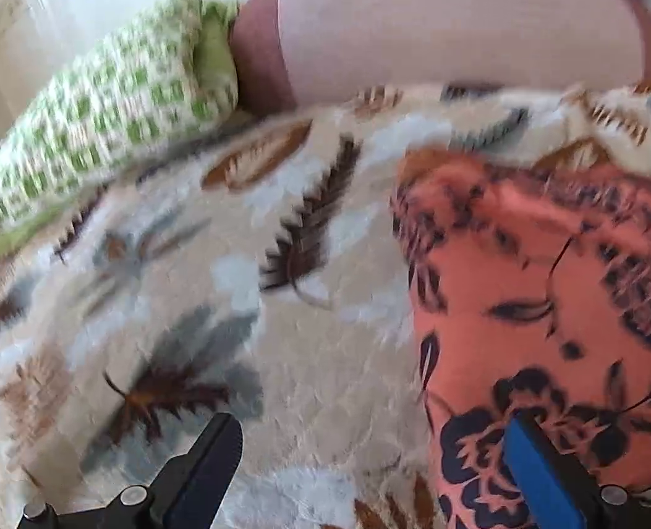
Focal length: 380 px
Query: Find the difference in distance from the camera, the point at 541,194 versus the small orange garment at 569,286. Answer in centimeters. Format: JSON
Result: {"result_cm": 7.4}
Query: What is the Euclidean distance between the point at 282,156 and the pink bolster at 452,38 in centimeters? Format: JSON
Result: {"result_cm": 32.4}
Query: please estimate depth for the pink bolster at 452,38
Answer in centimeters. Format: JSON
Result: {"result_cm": 48.5}
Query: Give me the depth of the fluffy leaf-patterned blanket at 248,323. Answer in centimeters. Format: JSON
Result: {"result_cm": 27.7}
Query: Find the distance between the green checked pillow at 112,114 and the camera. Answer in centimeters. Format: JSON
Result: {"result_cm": 43.8}
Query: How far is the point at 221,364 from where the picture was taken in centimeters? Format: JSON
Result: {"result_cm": 25.6}
